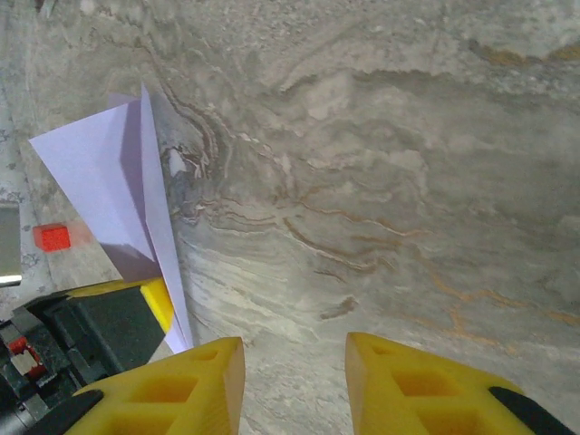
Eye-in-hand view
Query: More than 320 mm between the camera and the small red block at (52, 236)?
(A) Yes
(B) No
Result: (A) Yes
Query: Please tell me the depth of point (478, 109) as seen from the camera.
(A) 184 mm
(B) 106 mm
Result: (B) 106 mm
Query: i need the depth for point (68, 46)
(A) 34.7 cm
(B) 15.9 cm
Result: (A) 34.7 cm
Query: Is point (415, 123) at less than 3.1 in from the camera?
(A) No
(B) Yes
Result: (A) No
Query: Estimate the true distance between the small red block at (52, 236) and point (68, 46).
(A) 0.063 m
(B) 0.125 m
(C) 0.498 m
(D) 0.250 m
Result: (D) 0.250 m
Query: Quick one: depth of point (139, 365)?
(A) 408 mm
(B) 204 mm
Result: (B) 204 mm
